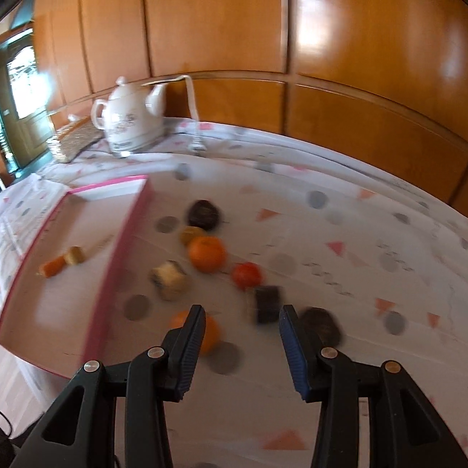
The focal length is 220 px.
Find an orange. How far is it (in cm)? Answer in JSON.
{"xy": [207, 254], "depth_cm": 22.0}
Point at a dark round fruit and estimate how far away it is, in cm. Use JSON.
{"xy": [203, 215], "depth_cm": 26.7}
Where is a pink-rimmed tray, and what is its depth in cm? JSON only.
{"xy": [85, 220], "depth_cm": 29.5}
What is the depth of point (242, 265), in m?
0.223
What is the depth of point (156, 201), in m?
0.314
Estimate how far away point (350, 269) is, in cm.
24.4
